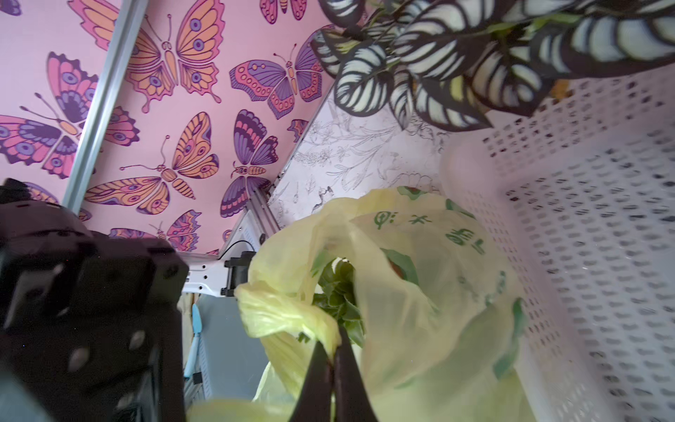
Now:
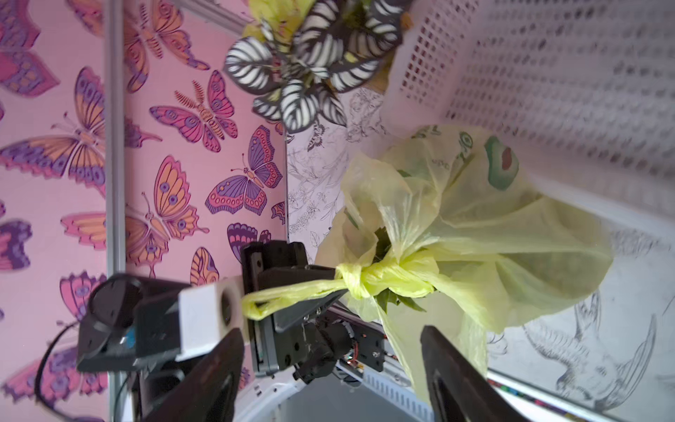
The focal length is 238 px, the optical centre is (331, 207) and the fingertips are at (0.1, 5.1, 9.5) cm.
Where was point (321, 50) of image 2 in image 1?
[428, 53]
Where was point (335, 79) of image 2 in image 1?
[421, 95]
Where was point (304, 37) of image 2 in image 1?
[418, 27]
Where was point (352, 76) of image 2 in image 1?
[443, 113]
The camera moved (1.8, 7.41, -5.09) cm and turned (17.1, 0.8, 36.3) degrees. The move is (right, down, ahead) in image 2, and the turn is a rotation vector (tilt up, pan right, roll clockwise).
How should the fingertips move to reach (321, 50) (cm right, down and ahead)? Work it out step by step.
Match in image 1: (428, 53)
Lens distortion: small, but non-square pixels can throw off triangulation
Depth ≈ 21.9 cm
Right of the camera ≈ -1.0 cm
Down from the camera ≈ -13.5 cm
Offset = (right, down, depth) − fingertips = (-1.0, -13.5, 21.9) − (0.1, 5.1, 9.5) = (-1.1, -18.6, 12.4) cm
Between the fingers? no
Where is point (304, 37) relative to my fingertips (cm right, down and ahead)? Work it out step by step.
Match in image 1: (418, 27)
Lens distortion: small, but non-square pixels can throw off triangulation
Depth ≈ 20.7 cm
Right of the camera ≈ -2.3 cm
Down from the camera ≈ -13.8 cm
Offset = (right, down, depth) − fingertips = (-2.3, -13.8, 20.7) − (0.1, 5.1, 9.5) = (-2.4, -18.9, 11.2) cm
Between the fingers? no
